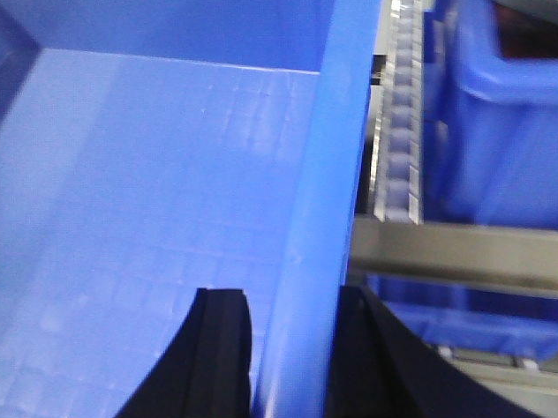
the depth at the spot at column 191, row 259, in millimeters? 279 millimeters or so.
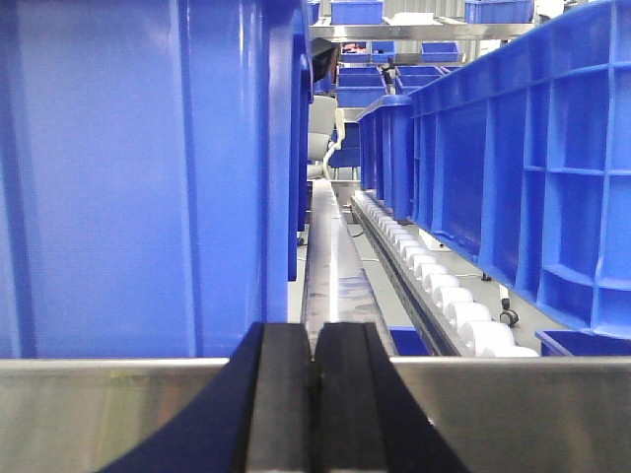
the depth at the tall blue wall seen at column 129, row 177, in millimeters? 198 millimeters or so.
